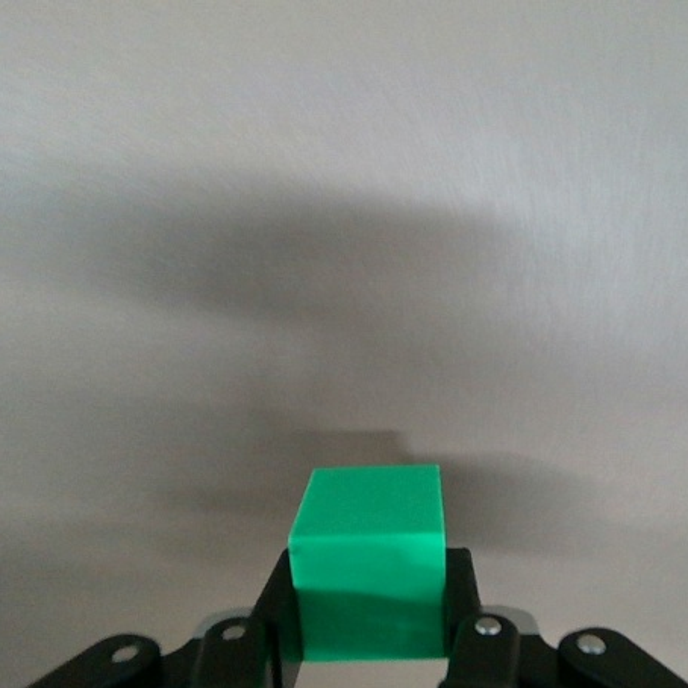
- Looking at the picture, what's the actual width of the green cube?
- About 3.4 cm.
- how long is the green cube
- About 4.9 cm.
